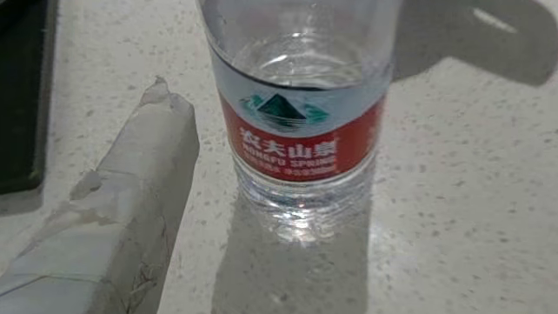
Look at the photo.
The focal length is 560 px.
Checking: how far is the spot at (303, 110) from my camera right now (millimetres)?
160
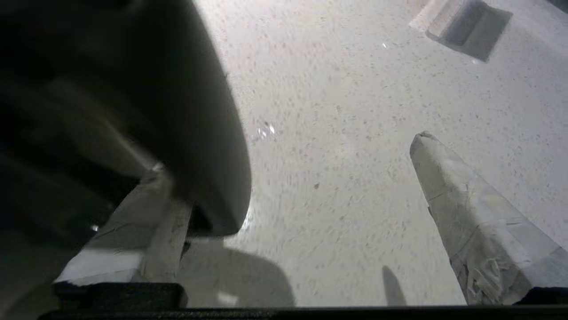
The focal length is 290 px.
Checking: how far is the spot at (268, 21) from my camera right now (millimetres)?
316
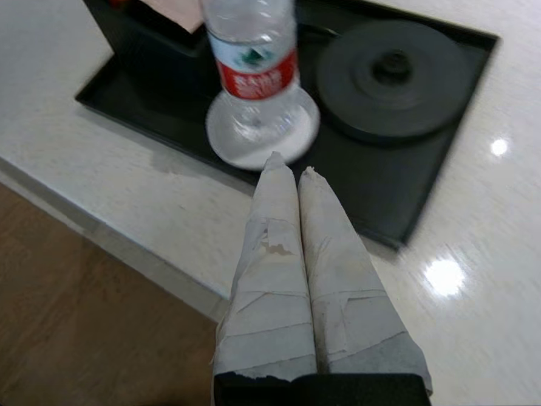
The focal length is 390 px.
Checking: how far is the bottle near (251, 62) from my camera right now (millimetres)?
256
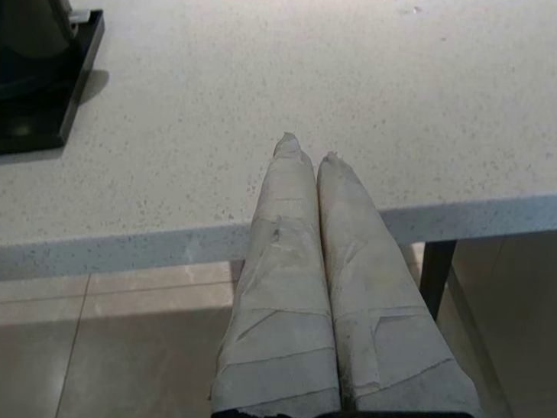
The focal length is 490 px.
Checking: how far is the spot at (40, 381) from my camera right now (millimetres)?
1138
